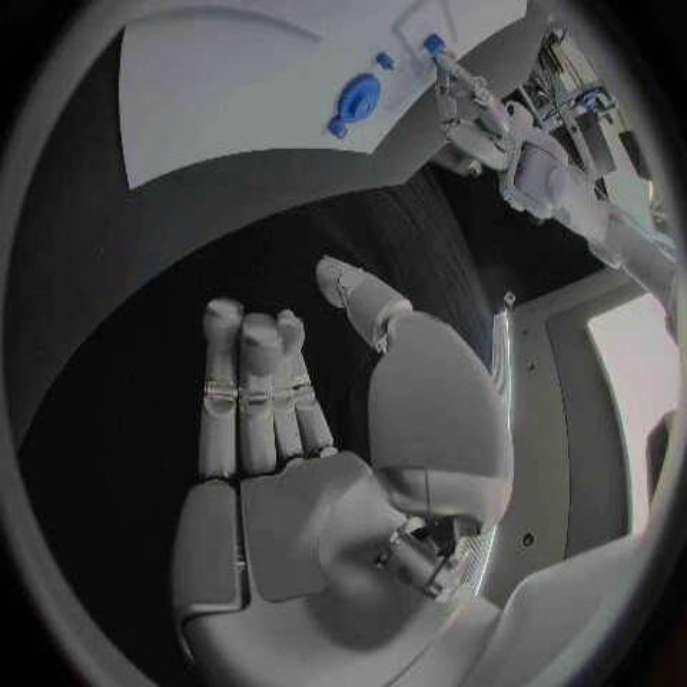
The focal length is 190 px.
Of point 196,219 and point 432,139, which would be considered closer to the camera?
point 196,219

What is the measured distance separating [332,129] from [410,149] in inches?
14.90

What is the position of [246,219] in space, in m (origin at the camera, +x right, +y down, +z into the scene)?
(-0.147, -0.159, 0.268)

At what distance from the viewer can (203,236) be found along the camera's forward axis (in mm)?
220

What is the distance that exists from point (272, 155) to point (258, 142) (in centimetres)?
3.9

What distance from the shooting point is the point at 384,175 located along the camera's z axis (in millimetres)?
499

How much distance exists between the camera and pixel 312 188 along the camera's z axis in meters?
0.328

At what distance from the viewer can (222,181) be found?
16.8 centimetres

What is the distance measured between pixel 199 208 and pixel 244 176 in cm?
6.2

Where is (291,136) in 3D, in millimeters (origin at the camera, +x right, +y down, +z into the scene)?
(-55, -196, 176)

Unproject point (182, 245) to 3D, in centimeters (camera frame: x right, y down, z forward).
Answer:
(-20.6, -10.4, 19.6)

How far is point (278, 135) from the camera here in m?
0.162

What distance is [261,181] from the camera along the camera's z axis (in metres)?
0.217

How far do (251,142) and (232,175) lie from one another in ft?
0.139

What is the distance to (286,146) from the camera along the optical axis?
0.612 feet

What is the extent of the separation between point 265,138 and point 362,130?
178 millimetres

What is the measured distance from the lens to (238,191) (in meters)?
0.201

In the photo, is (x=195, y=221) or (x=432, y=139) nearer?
(x=195, y=221)

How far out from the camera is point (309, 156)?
0.781ft

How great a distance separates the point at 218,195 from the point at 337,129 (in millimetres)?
161
